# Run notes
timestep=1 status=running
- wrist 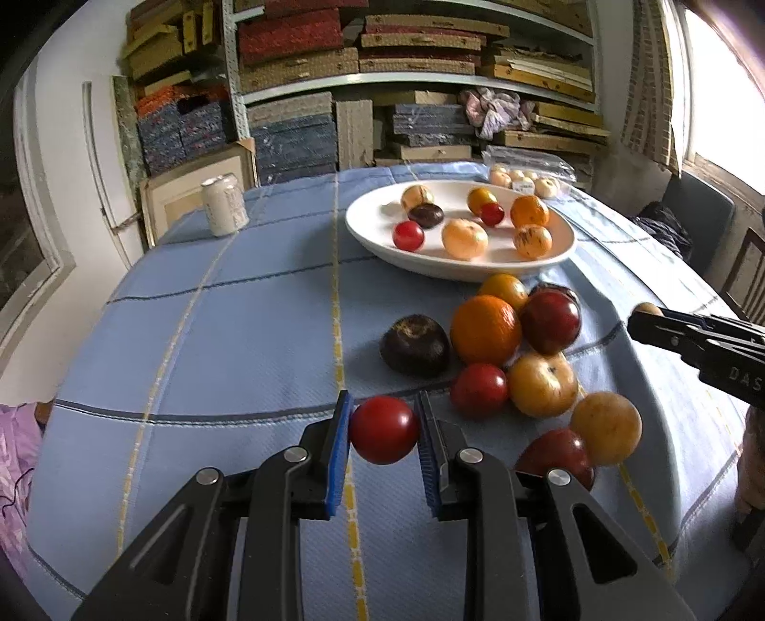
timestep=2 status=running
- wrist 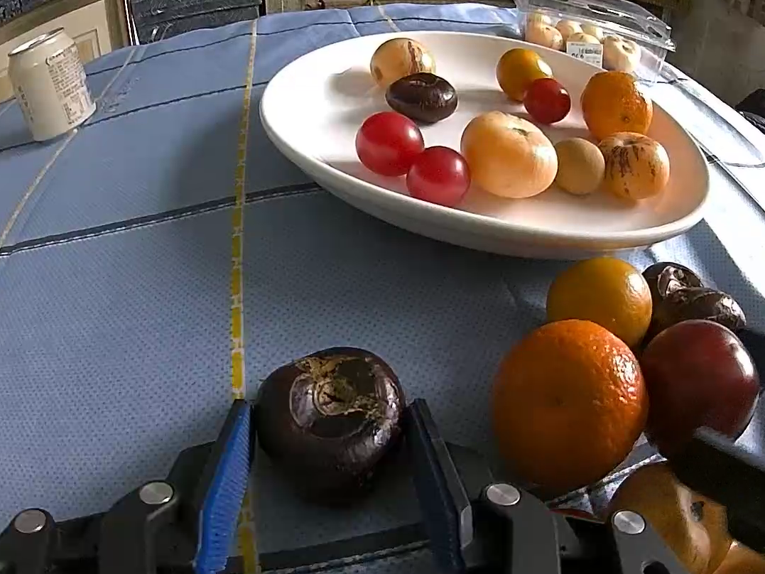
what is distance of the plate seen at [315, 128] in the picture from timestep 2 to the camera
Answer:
23.0 cm
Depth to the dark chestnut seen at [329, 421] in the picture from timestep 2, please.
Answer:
11.2 cm
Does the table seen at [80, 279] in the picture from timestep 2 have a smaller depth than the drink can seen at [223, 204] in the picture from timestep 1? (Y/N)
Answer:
Y
